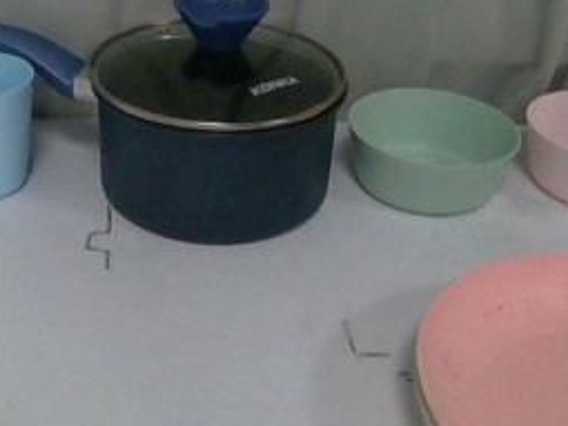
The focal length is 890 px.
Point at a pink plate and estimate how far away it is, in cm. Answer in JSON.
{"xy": [531, 346], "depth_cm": 47.5}
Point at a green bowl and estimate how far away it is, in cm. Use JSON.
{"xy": [442, 172], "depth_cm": 58.0}
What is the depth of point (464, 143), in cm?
66.0
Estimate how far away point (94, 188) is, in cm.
63.5
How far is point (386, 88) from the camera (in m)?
0.690
